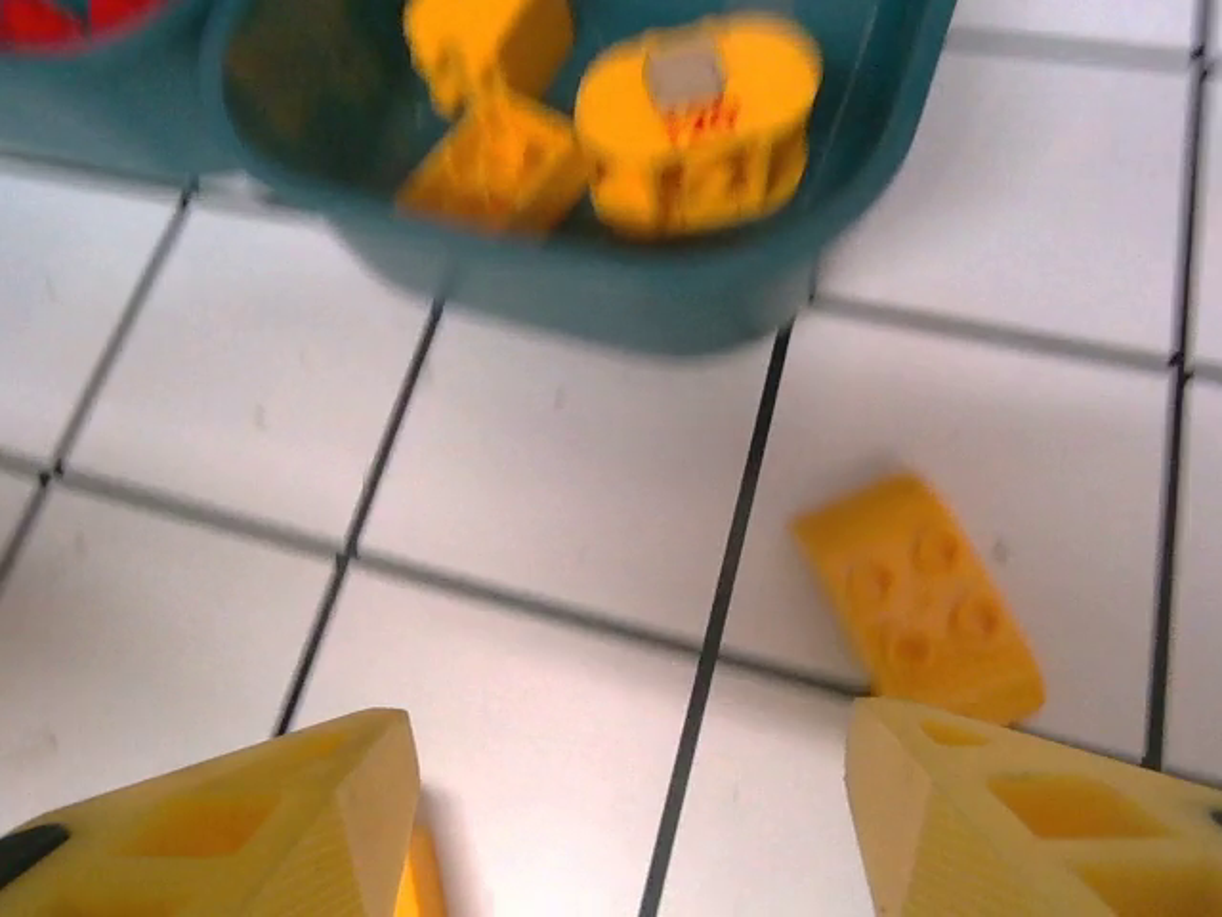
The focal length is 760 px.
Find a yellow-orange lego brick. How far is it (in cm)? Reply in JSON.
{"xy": [930, 629], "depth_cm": 16.1}
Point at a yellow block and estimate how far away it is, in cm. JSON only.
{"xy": [694, 113], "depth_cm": 19.1}
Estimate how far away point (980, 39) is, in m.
0.23
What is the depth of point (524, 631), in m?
0.19
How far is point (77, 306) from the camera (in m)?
0.24
